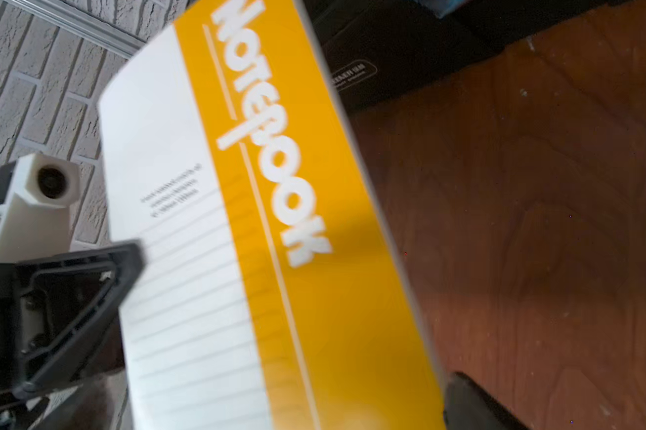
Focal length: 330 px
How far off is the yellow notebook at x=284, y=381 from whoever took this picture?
approximately 12 cm

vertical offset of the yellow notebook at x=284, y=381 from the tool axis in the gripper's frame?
2 cm down

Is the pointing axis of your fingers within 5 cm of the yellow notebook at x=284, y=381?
yes

